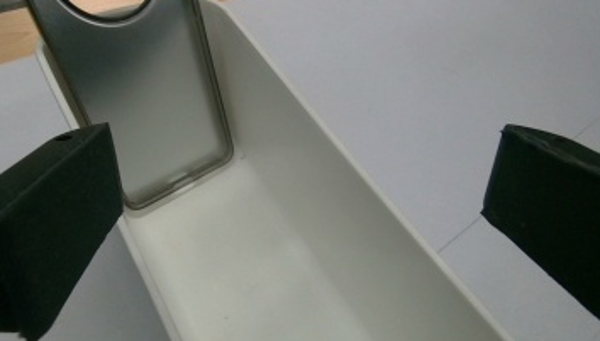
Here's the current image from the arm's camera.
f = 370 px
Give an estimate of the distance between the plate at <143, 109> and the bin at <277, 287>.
roughly 12.8 cm
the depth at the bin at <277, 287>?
The camera is 21.4 cm from the bin at <277, 287>.
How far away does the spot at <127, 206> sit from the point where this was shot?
Depth: 21.9 cm.
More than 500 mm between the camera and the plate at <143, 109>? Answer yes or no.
no
